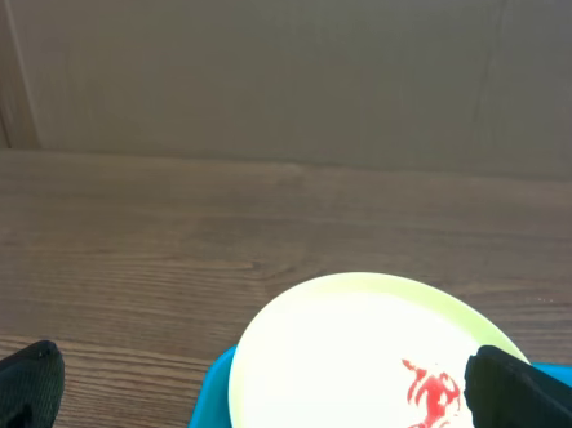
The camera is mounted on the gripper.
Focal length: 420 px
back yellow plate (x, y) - 354,357
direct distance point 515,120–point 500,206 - 136 millimeters
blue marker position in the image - blue marker not found
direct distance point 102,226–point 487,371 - 457 millimeters
